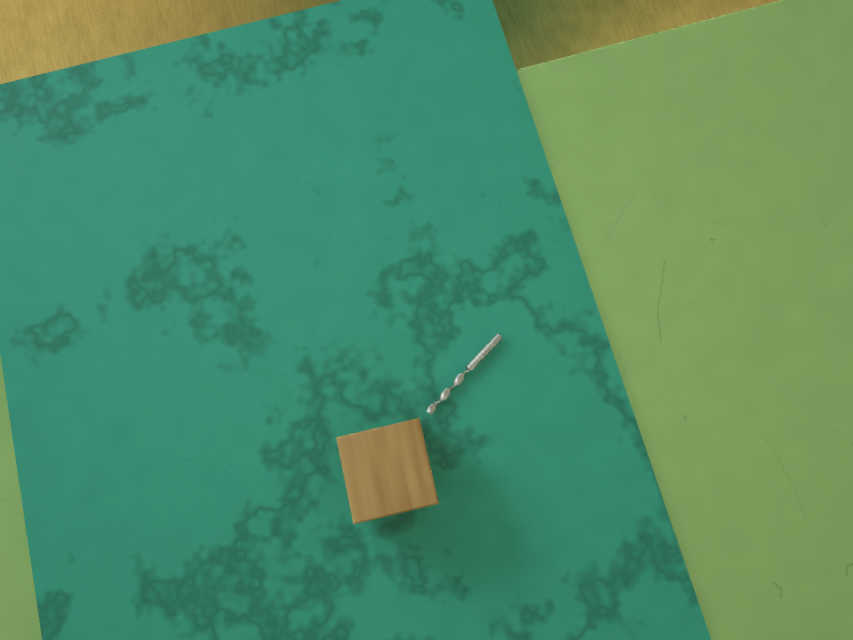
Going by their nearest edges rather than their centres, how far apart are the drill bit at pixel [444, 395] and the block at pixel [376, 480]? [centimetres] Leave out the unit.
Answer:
0.6
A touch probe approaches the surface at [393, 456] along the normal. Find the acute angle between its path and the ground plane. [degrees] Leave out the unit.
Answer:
90
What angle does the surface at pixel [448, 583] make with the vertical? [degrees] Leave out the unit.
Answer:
90
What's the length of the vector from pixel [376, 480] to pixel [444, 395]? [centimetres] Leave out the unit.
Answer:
6.5
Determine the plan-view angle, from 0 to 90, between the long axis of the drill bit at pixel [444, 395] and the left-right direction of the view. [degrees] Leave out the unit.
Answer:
47
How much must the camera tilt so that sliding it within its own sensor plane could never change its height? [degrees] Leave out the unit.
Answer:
12
